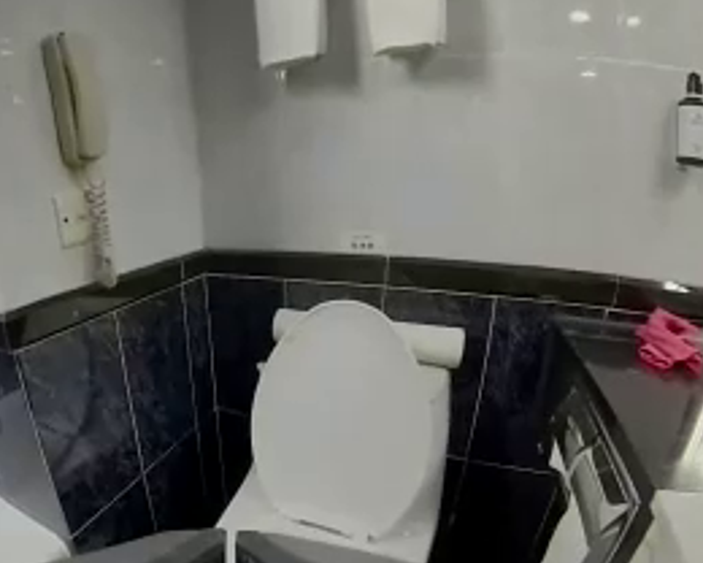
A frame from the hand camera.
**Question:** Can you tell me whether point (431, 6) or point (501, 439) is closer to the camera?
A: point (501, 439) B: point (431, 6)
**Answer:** B

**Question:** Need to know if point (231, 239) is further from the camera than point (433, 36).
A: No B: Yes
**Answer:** B

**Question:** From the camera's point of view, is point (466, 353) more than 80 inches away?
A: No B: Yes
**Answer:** A

